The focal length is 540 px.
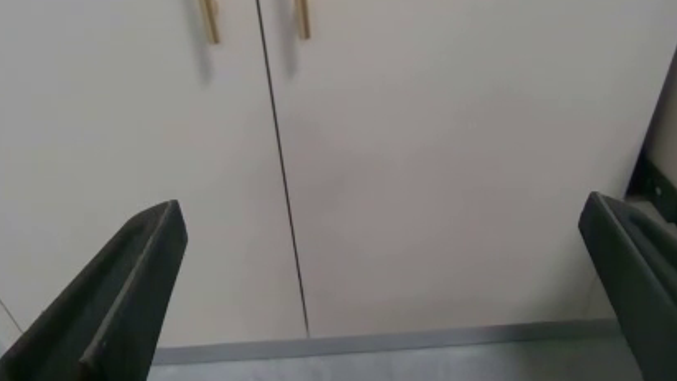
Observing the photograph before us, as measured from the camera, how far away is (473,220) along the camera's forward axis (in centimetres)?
63.9

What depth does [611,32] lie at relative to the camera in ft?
1.69

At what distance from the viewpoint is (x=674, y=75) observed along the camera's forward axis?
539 millimetres

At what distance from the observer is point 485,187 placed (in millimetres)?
612

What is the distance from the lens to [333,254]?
65.8 cm

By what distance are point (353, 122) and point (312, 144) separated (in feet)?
0.16

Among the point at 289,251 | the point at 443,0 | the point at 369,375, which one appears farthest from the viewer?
the point at 369,375

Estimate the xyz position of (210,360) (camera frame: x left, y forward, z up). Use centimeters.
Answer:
(20.4, 83.5, -26.9)

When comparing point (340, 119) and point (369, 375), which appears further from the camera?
point (369, 375)

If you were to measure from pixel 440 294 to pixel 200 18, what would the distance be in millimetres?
450

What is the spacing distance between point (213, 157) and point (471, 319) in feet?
1.40

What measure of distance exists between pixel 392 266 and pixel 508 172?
0.601ft

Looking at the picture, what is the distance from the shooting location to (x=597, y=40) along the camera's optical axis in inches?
20.36

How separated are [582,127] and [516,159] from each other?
7.4cm

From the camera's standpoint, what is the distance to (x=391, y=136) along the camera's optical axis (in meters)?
0.56

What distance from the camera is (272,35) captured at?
496 millimetres

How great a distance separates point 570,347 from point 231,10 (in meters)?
0.71

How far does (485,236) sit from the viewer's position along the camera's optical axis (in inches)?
25.85

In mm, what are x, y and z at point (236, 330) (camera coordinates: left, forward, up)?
(141, 728, -193)

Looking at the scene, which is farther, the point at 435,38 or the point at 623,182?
the point at 623,182

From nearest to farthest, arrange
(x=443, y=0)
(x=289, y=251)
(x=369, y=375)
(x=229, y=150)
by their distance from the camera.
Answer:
1. (x=443, y=0)
2. (x=229, y=150)
3. (x=289, y=251)
4. (x=369, y=375)

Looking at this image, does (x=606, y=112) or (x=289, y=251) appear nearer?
(x=606, y=112)

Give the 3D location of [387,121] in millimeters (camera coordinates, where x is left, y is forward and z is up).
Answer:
(-50, 555, 70)
